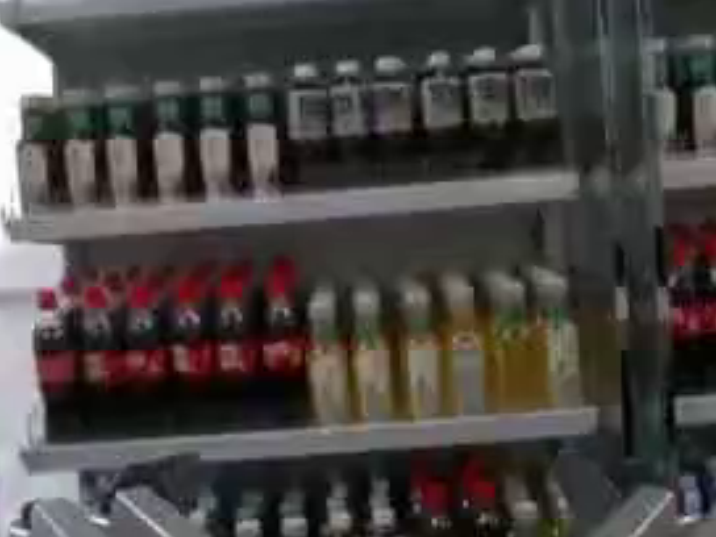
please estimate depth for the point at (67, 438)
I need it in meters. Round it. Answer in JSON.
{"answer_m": 1.32}

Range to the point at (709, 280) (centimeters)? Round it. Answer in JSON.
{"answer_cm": 136}

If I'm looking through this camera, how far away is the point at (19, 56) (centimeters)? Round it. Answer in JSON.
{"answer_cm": 154}

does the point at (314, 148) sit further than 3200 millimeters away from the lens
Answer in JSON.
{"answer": false}

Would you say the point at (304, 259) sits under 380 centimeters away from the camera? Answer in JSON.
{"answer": true}

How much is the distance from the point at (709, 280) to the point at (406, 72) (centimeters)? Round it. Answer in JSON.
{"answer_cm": 57}

